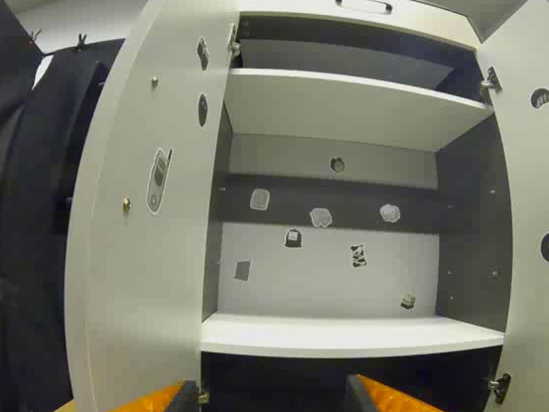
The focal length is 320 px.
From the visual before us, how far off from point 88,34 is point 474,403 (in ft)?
5.878

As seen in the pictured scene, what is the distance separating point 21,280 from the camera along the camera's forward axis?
0.745 meters

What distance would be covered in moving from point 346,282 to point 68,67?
1285mm

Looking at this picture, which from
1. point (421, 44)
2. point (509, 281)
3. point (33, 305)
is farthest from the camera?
point (33, 305)

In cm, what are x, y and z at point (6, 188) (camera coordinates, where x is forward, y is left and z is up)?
(75.6, 85.7, 9.9)

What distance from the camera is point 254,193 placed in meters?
0.729

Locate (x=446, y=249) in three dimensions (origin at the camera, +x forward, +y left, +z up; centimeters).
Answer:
(66.0, -40.2, -10.5)

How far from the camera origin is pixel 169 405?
10.6cm

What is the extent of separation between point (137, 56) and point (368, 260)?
2.191ft

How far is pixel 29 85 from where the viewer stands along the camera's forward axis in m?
0.845

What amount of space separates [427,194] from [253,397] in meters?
0.677

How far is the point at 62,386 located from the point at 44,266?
49.4cm

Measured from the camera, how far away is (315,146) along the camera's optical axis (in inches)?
29.72

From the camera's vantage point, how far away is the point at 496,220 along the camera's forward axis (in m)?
0.459

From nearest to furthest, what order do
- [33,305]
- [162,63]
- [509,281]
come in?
[162,63] → [509,281] → [33,305]

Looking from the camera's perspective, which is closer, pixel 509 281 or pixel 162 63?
pixel 162 63

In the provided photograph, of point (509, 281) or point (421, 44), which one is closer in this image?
point (509, 281)

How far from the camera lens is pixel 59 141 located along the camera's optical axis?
88.8cm

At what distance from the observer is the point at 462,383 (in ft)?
1.451

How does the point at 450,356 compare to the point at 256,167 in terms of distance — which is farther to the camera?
the point at 256,167

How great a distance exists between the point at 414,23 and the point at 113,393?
77.9cm

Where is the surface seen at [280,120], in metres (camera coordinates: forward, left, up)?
(0.689, -0.014, 0.218)

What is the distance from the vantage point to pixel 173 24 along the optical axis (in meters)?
0.227
